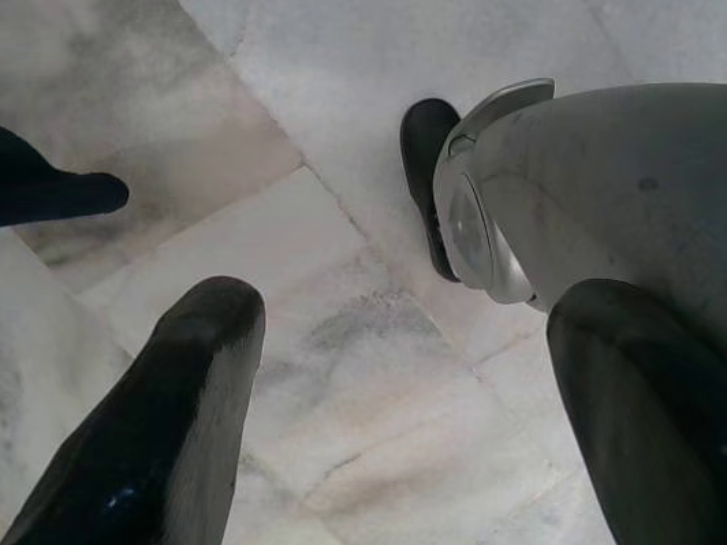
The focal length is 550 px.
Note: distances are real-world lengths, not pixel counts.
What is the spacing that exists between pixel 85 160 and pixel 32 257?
0.425 feet

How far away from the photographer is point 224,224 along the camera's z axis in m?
0.60

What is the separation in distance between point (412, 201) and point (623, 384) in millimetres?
521

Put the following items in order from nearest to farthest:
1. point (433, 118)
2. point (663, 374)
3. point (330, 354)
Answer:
point (663, 374), point (433, 118), point (330, 354)

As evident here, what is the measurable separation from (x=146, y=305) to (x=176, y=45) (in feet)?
0.92

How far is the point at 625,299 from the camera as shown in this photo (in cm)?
8.4

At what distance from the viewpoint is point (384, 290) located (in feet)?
1.99

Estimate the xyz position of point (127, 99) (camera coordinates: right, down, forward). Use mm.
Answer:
(-245, -181, 572)

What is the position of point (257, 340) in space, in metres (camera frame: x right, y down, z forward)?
(-0.019, 0.013, 0.101)

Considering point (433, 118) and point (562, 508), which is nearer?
point (433, 118)

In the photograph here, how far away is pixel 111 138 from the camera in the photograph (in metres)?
0.58

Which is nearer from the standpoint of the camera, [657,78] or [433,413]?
[657,78]

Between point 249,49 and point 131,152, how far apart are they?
0.17m

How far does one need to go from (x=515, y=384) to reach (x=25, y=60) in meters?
0.63

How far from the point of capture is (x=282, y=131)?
0.57m

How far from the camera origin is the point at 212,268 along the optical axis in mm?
608

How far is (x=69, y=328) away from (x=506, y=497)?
55.8 cm

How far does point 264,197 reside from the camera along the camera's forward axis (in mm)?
589

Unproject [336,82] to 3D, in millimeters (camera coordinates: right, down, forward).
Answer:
(-26, -193, 561)

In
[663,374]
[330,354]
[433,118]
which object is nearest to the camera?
[663,374]

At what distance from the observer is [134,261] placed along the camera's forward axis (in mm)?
610

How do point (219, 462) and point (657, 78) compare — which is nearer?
point (219, 462)

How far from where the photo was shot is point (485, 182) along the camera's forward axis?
0.22 m
